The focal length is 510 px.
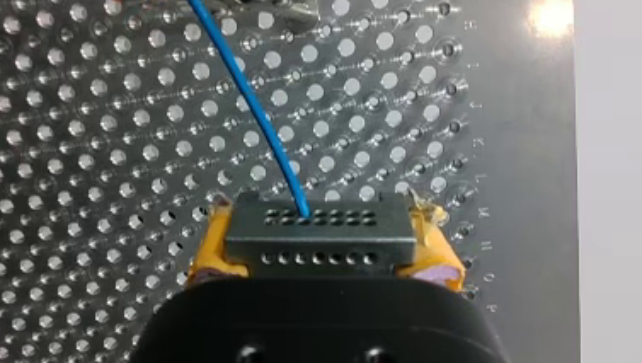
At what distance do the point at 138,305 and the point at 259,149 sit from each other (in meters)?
0.13

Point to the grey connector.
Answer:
(317, 227)

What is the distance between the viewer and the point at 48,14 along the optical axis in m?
0.29

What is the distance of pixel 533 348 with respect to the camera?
0.34 meters

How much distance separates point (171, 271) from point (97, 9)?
0.16 m

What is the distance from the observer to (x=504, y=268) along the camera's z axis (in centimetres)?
32.4

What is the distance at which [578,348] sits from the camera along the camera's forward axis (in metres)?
0.33

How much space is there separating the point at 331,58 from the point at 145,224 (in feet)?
0.49

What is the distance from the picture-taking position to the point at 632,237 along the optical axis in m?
0.33

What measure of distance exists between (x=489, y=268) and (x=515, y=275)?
0.02m

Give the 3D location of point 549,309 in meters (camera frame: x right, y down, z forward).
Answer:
(0.147, 0.082, 0.328)

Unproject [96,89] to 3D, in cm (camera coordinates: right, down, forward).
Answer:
(-12.8, -5.2, 29.6)

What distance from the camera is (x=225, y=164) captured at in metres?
0.30

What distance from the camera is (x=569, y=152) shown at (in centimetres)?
30.2

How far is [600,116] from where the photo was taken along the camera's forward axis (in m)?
0.31

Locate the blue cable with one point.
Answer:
(257, 111)
